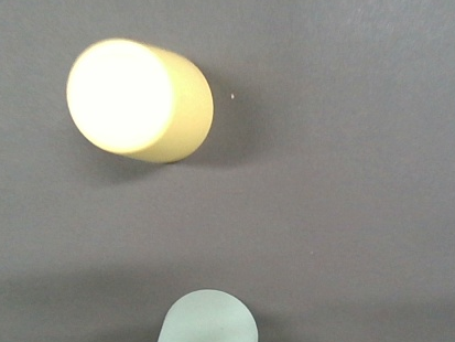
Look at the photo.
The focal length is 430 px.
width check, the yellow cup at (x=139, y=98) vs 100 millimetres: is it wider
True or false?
False
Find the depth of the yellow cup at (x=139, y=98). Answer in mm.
About 215 millimetres
